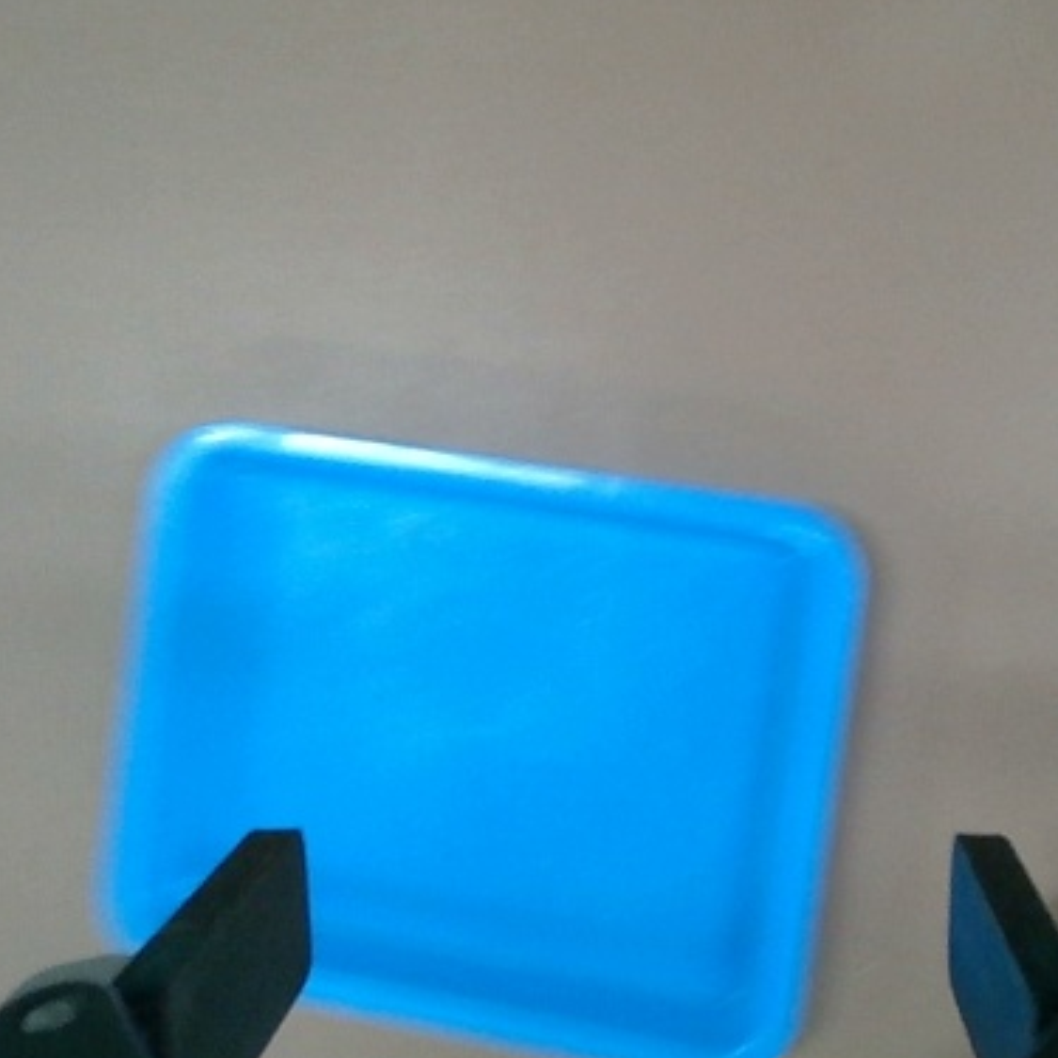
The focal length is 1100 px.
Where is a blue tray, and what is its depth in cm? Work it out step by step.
Pixel: (534, 695)
Edges: (128, 701), (831, 805)
Apparent size = √((831 - 128)² + (805 - 701)²) = 711 px
True size ≈ 33.6 cm
Distance from the camera = focal length × true size / apparent size = 1100 × 33.6 / 711 = 52.0 cm
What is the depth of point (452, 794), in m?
0.520
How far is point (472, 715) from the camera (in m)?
0.519
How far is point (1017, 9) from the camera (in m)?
0.501
